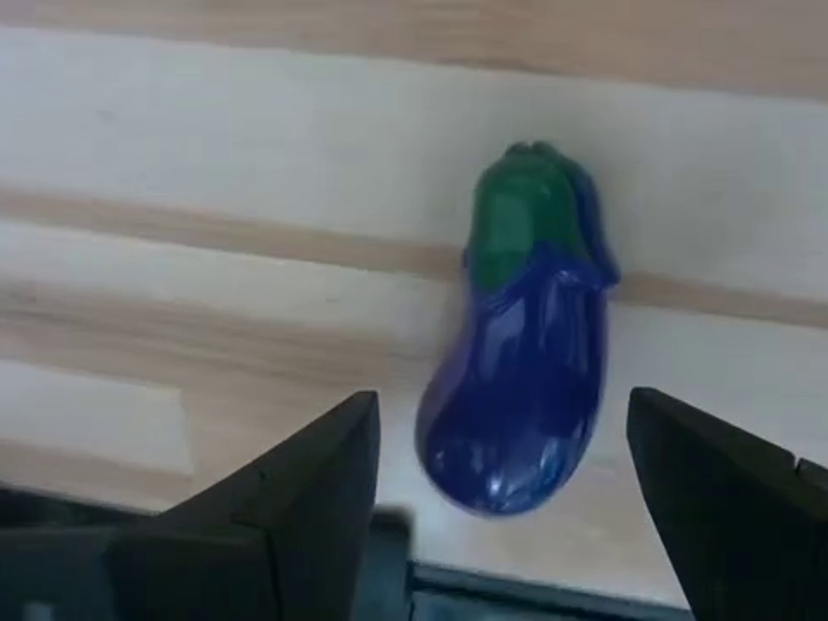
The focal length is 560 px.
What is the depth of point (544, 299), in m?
0.095
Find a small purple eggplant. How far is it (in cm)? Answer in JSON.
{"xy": [523, 373], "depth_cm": 10.1}
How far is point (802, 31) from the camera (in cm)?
9.1
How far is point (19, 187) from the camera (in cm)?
12.8
